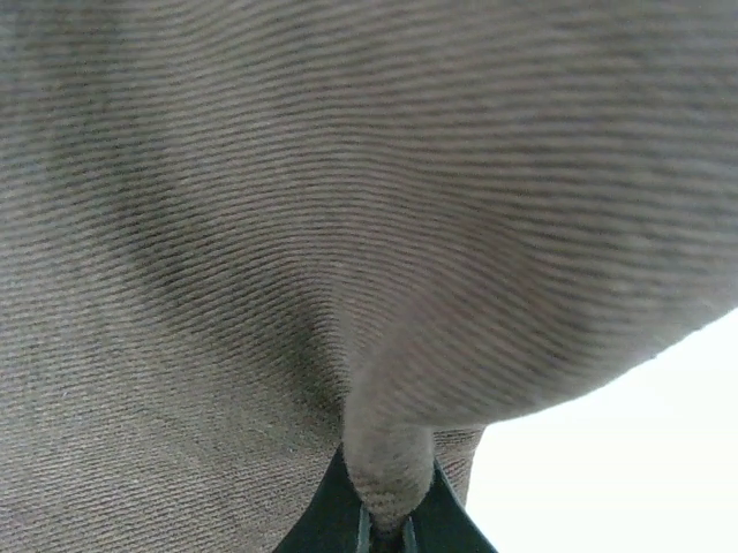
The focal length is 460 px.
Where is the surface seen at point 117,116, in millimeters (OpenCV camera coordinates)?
(-40, -25, 70)

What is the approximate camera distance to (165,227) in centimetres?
7.5

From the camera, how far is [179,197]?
73 millimetres

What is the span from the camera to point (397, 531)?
64 mm

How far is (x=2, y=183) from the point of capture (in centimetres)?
7.0

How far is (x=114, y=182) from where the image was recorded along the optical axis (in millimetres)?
72

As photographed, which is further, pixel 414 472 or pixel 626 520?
pixel 626 520

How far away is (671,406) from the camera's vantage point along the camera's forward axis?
0.390 ft

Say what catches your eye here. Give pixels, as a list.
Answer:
- ribbed fabric (345,230)

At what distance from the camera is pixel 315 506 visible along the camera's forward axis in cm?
6.1

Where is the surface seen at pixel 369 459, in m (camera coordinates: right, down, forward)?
(-0.001, 0.025, 0.062)

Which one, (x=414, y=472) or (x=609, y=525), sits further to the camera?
(x=609, y=525)

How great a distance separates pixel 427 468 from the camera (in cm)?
6.4
